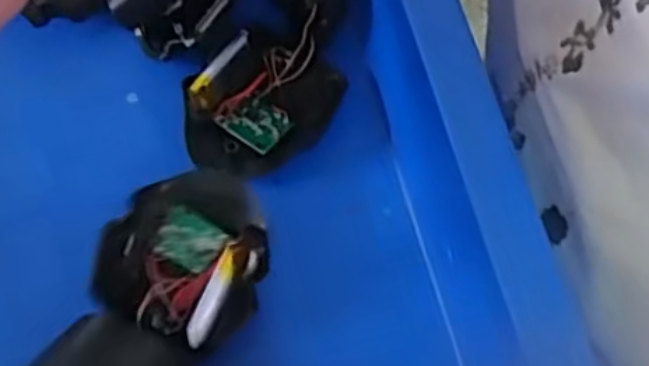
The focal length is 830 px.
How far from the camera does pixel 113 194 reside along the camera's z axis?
32.3 cm

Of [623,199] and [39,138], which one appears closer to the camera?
[623,199]

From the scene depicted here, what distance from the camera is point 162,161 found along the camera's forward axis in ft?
1.083

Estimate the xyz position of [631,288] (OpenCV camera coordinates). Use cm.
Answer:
(8.3, 2.9, 22.2)

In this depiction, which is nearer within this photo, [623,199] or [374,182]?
[623,199]

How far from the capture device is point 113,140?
323 mm

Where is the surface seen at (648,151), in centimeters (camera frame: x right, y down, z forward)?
(8.4, -0.8, 21.2)

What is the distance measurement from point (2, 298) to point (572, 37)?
0.711 feet

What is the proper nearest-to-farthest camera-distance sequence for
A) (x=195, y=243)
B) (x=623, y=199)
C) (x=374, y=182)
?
(x=623, y=199)
(x=195, y=243)
(x=374, y=182)

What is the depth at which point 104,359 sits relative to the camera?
266mm

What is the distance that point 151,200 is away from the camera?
0.923 ft

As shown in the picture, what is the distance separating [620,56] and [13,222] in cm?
22.0

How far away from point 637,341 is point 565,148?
0.056 m

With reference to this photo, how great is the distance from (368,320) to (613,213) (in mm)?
103

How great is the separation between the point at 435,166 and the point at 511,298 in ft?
0.187

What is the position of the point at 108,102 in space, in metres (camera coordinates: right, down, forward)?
(-0.082, -0.031, 0.319)

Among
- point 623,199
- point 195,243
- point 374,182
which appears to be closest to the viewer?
point 623,199

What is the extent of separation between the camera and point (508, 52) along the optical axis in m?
0.258

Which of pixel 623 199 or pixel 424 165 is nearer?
pixel 623 199

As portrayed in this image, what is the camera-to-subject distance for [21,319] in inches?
12.05

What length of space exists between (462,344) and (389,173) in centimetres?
6.8

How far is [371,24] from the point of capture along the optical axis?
30.9 cm

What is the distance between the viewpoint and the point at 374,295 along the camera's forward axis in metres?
0.298
